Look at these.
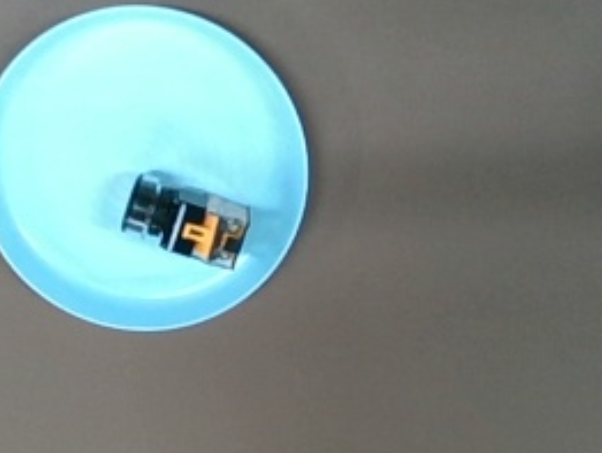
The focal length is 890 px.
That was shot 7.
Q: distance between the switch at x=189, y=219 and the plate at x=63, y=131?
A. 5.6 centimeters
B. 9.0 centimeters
B.
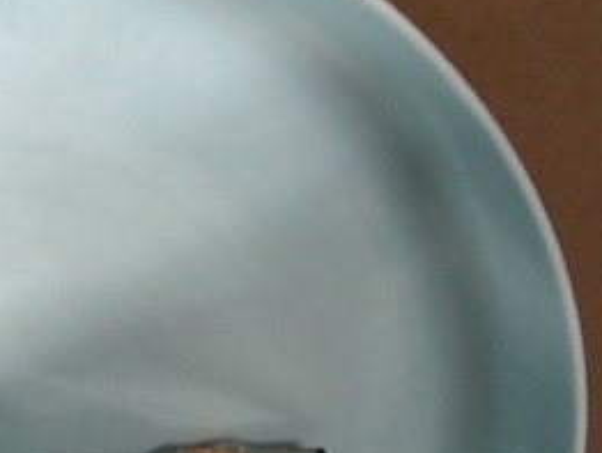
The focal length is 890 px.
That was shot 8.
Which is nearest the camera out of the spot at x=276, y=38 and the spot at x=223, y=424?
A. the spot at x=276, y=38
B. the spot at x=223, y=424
A.
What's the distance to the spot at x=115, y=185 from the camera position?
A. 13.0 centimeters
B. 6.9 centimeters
A.
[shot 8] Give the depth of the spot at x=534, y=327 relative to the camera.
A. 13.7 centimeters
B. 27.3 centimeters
A.
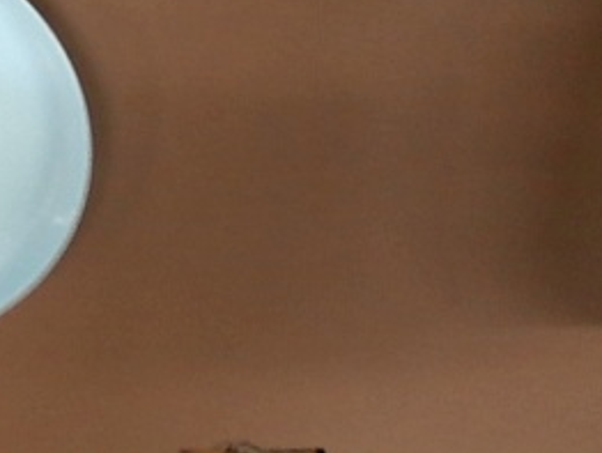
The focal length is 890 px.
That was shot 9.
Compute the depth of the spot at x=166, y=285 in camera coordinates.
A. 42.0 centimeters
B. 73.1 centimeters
A.
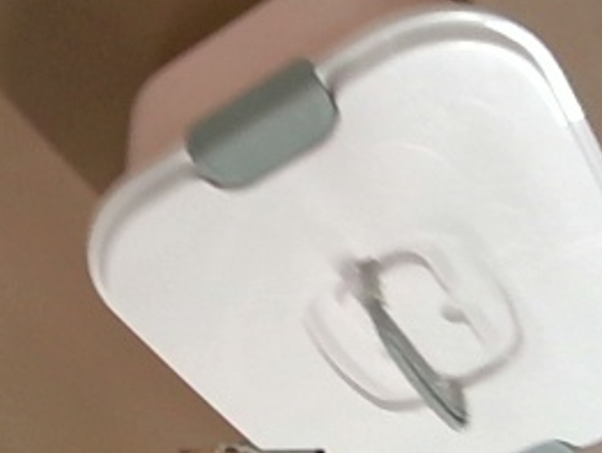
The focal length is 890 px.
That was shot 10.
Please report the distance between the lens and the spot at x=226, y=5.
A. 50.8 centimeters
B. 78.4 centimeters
A.
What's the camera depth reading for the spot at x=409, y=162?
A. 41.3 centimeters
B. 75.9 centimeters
A.
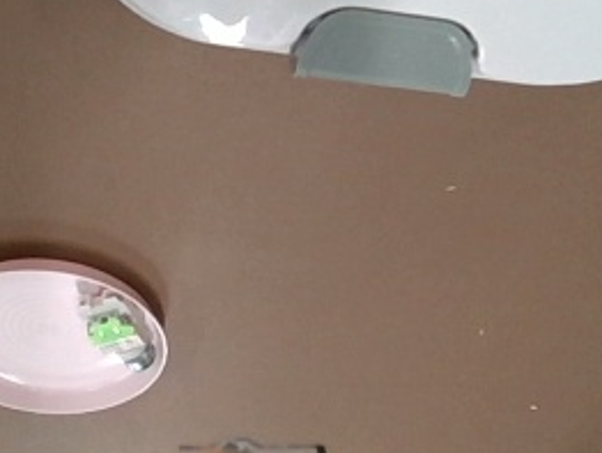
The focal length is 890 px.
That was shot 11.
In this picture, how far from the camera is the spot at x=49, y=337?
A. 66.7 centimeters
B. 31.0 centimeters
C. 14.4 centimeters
A.
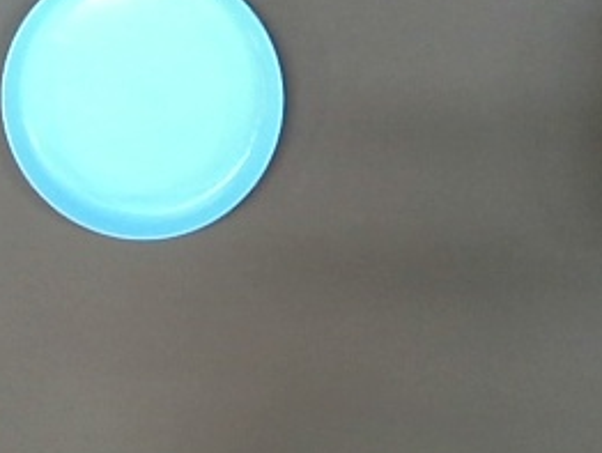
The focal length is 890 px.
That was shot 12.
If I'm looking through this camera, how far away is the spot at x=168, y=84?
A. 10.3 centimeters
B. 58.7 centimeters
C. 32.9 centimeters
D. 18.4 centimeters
B.
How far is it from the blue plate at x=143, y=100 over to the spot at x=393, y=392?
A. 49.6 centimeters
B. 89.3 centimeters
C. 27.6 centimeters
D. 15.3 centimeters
C.
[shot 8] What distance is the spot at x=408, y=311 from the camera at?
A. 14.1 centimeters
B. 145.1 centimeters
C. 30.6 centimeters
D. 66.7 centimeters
A.
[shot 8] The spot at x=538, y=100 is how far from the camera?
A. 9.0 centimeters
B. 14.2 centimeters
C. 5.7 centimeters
B.
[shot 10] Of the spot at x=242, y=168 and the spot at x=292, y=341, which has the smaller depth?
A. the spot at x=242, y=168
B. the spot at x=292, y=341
A.
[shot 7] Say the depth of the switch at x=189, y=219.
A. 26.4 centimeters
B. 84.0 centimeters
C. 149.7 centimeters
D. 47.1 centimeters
D.
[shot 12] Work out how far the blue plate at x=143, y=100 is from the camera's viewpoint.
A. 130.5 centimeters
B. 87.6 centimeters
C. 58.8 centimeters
C.
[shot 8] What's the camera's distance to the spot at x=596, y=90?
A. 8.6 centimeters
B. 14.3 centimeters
B.
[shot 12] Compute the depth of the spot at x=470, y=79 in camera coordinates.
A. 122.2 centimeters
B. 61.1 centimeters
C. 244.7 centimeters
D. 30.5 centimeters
B.
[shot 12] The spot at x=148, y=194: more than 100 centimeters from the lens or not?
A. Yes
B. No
B.
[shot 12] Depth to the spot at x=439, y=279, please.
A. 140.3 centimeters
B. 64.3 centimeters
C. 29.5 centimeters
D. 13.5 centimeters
B.
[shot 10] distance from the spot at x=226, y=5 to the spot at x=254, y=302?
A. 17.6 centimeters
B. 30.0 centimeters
A.
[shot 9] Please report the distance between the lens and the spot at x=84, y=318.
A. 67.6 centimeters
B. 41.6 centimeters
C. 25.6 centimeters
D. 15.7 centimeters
B.
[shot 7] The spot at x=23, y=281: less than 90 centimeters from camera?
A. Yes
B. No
A.
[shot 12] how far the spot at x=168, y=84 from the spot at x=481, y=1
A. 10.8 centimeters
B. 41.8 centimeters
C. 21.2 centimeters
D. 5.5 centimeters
C.
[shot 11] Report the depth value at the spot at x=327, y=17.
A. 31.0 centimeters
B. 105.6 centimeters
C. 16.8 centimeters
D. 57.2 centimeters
A.
